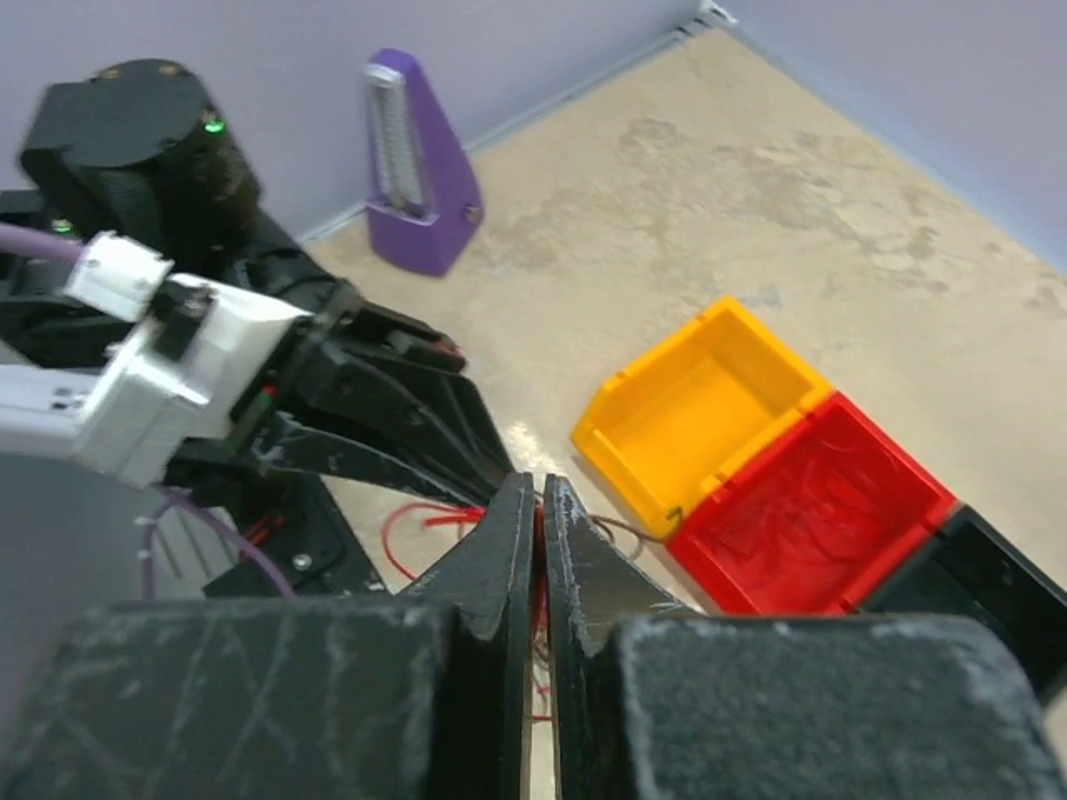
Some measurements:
Could you tell me whether the yellow bin would fit into a gap 200 mm wide?
Yes.
longest dimension the yellow bin
Tell me briefly.
Around 182 mm long.
Camera-to-yellow bin range? Answer in a sentence.
I'd say 599 mm.
